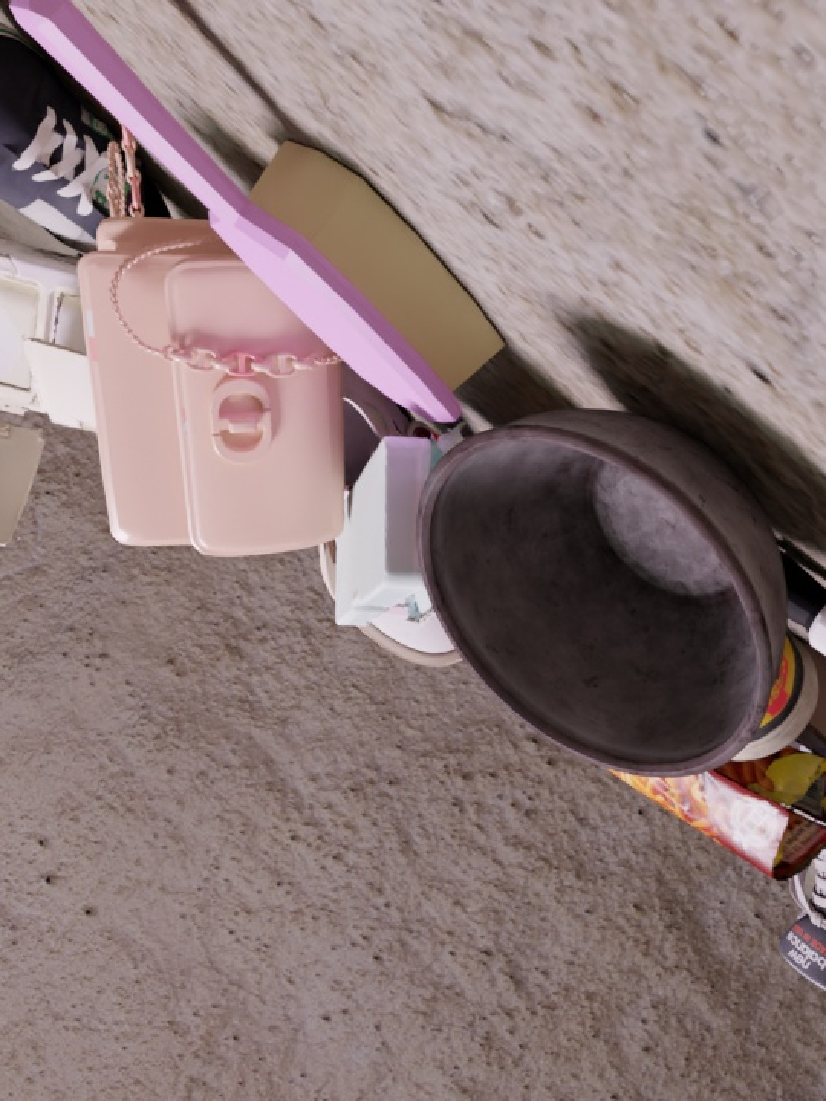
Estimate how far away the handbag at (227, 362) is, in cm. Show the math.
Opposite edges: (199, 219), (202, 554)
Physical size ≈ 16.9 cm
Size in the image = √((202 − 199)² + (554 − 219)²) = 335 px
Focal length ≈ 1400 px
Distance = focal length × physical size / size in the image = 1400 × 16.9 / 335 = 70.6 cm
